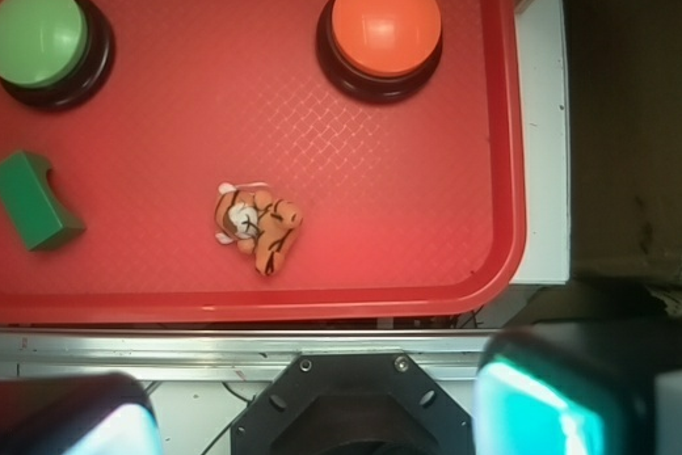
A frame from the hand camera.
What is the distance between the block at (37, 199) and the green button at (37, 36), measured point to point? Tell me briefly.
About 0.105 metres apart.
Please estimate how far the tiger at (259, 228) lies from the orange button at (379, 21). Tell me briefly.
0.149 metres
